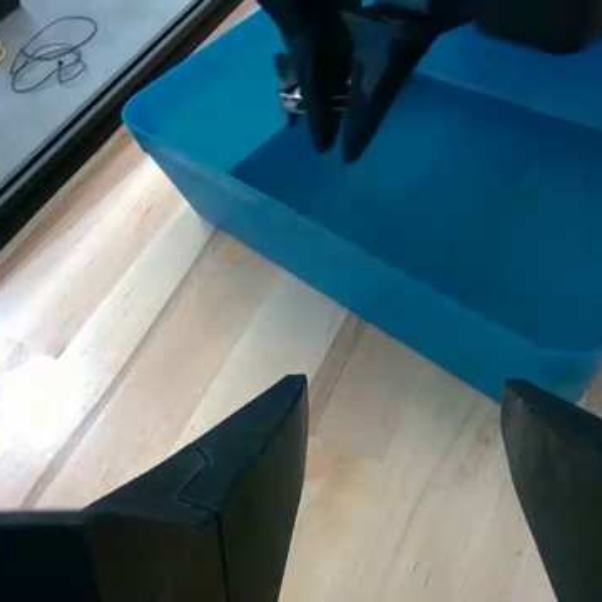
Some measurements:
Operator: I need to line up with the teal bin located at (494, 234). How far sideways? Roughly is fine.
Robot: 2 inches right
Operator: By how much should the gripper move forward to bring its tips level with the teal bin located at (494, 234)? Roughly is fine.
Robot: 7 inches
